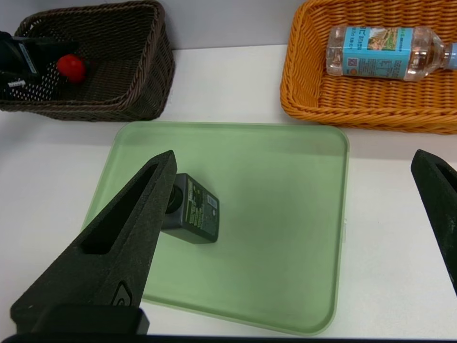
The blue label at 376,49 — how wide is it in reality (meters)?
It measures about 0.084 meters.

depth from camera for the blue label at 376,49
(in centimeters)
Estimated at 39.7 centimeters.

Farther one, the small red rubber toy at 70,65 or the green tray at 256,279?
The small red rubber toy is the more distant one.

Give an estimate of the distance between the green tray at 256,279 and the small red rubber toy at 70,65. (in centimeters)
51.6 centimeters or so.

